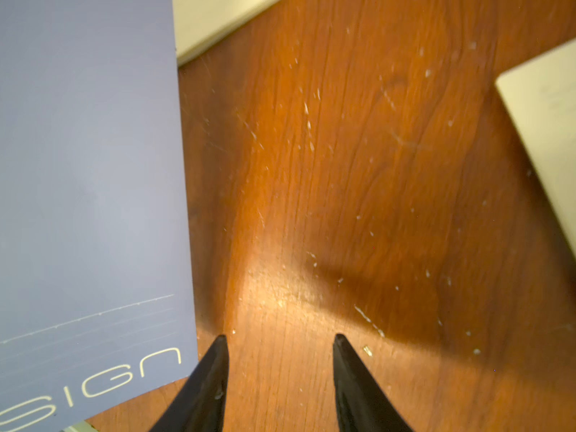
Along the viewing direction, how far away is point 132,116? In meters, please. 0.100 meters.
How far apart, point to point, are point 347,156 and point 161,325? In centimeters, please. 12.8 centimeters.
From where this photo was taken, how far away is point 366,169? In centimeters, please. 11.6 centimeters.
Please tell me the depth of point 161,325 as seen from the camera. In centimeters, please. 12.9 centimeters.
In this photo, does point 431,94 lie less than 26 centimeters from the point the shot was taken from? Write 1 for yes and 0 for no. 1
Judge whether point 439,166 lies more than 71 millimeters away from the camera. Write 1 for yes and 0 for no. 1
